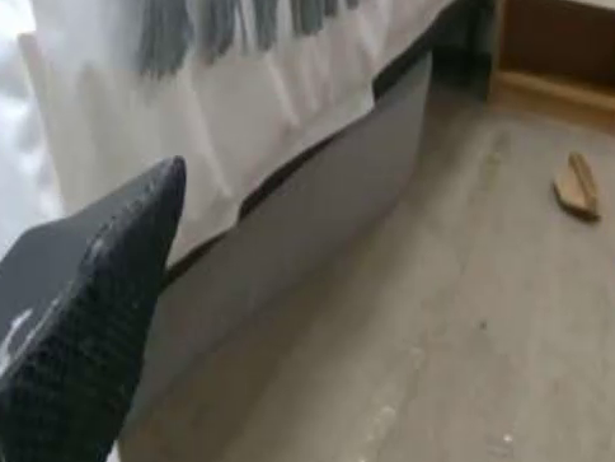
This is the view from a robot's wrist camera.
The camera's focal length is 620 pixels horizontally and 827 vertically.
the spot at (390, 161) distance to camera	120.8 cm.
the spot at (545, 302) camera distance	101.5 cm.
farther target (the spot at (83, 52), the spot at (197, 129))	The spot at (197, 129).
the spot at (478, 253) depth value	111.5 cm.
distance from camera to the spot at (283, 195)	88.4 cm.
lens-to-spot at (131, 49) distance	41.4 cm.
